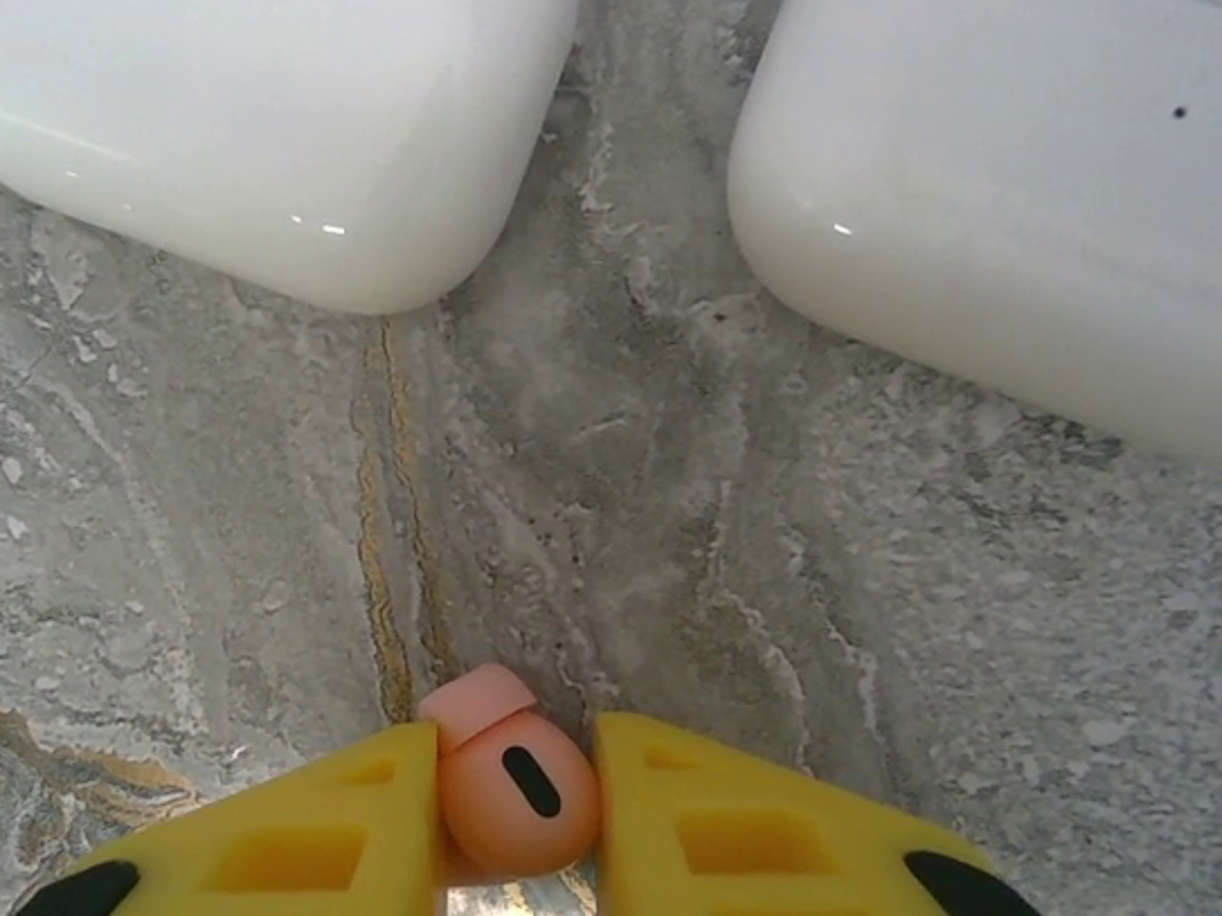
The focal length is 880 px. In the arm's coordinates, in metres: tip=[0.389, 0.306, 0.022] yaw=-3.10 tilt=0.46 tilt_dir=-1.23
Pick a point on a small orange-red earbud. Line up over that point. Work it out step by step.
Small orange-red earbud: at (520, 791)
Spot straight below the gripper: (520, 762)
Offset right in the image ≈ 0.002 m
Offset up in the image ≈ 0.002 m
Image right, in the arm's axes = (cos(yaw), sin(yaw)) = (cos(-3.10), sin(-3.10)) = (-0.999, -0.042)
Image up, in the arm's axes = (-sin(yaw), cos(yaw)) = (0.042, -0.999)
Move = offset right × image right + offset up × image up = 0.002 × (-0.999, -0.042) + 0.002 × (0.042, -0.999) = (-0.002, -0.002) m
Goal = tip + move = (0.389, 0.306) + (-0.002, -0.002) = (0.387, 0.304) m
Distance to move = √((-0.002)² + (-0.002)²) = 0.003 m
Lined up already (within 0.02 m)? 0.003 < 0.02, so yes
